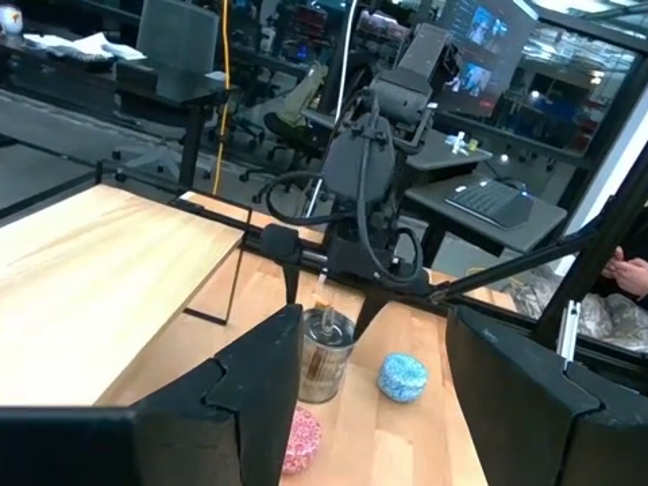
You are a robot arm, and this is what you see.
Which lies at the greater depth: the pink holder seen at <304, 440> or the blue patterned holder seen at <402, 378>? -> The blue patterned holder.
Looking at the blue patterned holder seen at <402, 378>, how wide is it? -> 0.058 m.
